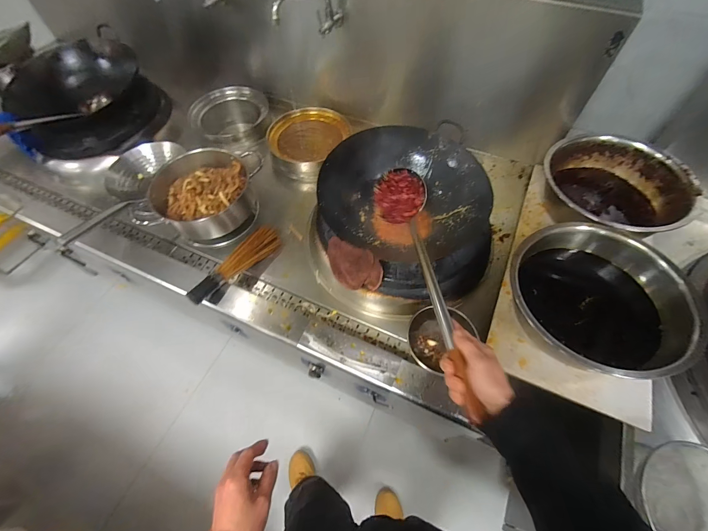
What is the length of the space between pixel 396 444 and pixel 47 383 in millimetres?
1703

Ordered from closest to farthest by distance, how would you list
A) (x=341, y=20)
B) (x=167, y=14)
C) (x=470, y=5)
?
(x=341, y=20) < (x=470, y=5) < (x=167, y=14)

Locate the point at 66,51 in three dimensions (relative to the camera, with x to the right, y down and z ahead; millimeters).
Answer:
(-1009, -750, 1119)

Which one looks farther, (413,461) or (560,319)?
(413,461)

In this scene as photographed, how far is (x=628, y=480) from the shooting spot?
2.005ft

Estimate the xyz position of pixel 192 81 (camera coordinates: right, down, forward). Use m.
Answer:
(-0.870, -0.988, 1.712)

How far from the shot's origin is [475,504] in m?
1.18

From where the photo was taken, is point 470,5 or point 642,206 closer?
point 642,206

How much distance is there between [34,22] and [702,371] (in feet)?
9.18

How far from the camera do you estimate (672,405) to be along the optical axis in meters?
0.71

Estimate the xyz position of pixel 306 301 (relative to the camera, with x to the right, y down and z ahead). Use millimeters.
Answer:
(-133, 101, 898)

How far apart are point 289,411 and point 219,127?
1304mm

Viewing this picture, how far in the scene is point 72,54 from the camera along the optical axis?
1129 mm

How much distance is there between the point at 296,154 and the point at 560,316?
97.9 cm

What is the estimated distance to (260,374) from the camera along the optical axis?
1.55 m

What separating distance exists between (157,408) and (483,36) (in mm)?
2268

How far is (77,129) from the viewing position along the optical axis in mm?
1052

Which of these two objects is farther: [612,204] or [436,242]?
[612,204]

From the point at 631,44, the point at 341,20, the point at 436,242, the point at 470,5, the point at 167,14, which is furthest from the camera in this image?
the point at 167,14

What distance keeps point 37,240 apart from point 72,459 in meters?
0.96

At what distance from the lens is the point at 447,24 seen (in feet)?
4.97

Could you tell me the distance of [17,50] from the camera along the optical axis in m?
1.24

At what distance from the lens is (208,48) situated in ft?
5.25
